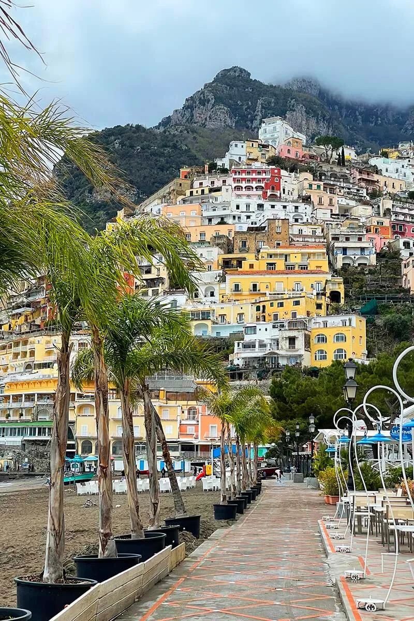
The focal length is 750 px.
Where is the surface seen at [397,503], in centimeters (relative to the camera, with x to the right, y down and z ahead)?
(338, 342, 1327)

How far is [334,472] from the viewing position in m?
24.6

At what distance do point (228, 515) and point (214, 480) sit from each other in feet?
64.3

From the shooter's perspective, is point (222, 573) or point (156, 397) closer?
point (222, 573)

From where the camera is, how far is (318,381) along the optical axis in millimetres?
45500

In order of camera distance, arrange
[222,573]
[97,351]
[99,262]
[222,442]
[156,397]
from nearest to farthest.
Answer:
[99,262]
[97,351]
[222,573]
[222,442]
[156,397]

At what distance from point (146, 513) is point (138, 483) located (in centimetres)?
1367

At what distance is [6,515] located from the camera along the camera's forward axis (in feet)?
102

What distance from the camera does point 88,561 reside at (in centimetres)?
877

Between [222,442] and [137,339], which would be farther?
[222,442]

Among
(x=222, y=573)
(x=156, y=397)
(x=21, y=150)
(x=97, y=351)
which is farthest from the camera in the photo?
(x=156, y=397)

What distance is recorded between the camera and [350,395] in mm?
15523

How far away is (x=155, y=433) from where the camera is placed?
14.9 meters

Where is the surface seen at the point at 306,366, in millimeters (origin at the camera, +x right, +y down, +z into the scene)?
(10297, 5780, 77875)

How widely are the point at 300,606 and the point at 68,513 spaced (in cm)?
2138

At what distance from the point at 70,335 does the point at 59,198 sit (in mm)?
3207

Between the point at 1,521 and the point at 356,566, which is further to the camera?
the point at 1,521

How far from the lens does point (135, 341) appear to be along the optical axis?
12.3m

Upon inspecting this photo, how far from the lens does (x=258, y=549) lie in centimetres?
1420

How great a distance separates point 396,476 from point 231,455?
9.11 m

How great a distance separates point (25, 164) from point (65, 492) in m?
40.9

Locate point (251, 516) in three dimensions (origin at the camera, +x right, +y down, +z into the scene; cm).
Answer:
(138, 632, 2303)

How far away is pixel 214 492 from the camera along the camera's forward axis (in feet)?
127
